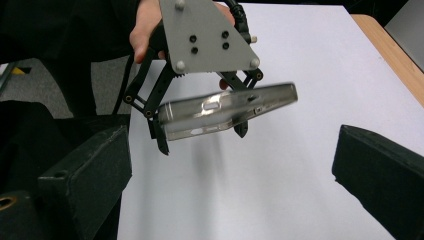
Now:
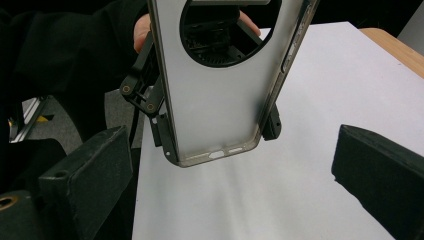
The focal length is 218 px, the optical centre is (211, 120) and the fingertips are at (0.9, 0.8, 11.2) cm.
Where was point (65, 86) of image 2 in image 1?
[57, 54]
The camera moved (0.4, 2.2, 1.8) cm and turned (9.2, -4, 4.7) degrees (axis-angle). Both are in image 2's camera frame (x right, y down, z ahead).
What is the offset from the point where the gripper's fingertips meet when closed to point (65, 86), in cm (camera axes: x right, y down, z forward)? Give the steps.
Match in image 1: (57, 54)
Lens distortion: small
Without the rotation = (57, 54) rotated by (-9.2, 4, -4.7) degrees = (80, 104)
Disparity in y = 104 - 86 = 18 px
Pixels from centre = 104 - 120 = -16 px
Depth = (focal length * move down - pixels from centre * move ahead) / disparity = (218 * 2.2 - (-16) * 1.8) / 18 = (479.6 - (-28.8)) / 18 = 508.4 / 18 = 28.2 cm
Right of the camera ~ -19.0 cm
Down from the camera ~ -4.5 cm
Offset = (right, down, depth) - fingertips = (-19.0, -4.5, 28.2) - (0.9, 0.8, 11.2) = (-19.9, -5.3, 17.0) cm
Would the fingertips close on that exact spot? no
